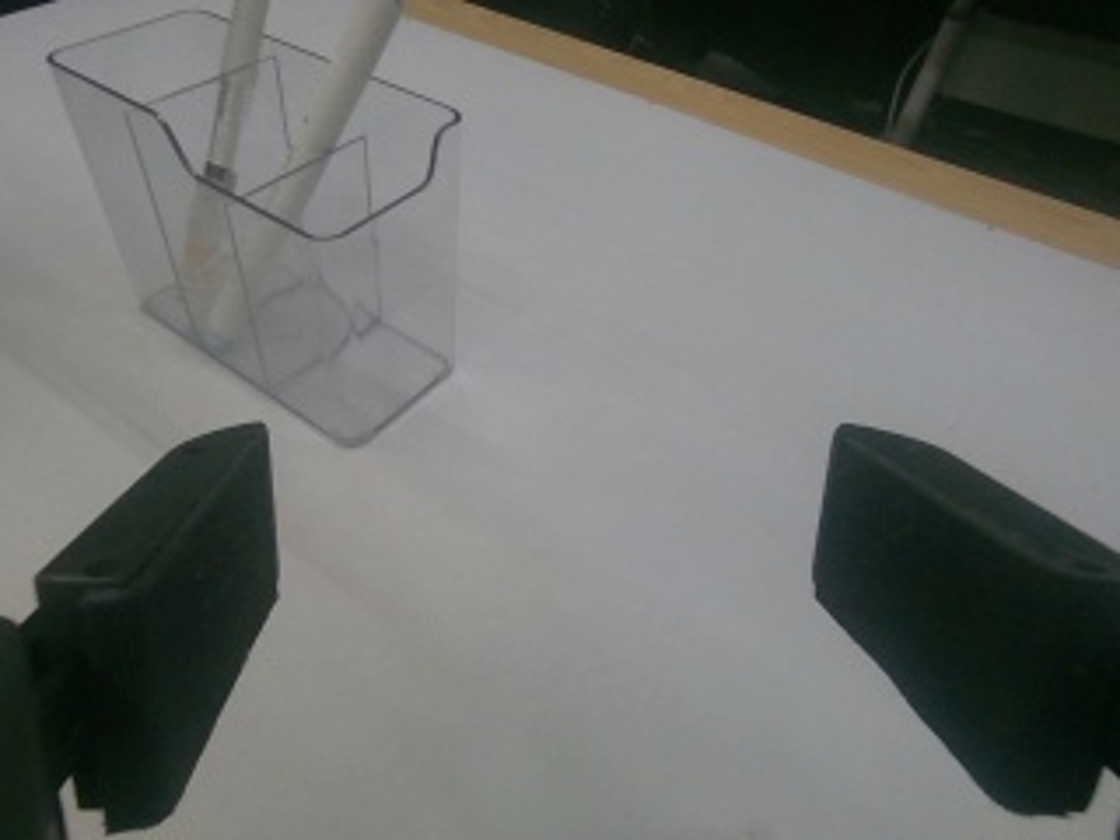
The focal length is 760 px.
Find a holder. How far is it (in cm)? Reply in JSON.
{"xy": [309, 292], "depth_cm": 21.9}
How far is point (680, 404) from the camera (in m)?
0.288
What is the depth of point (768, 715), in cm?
20.6
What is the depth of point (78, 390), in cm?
28.3
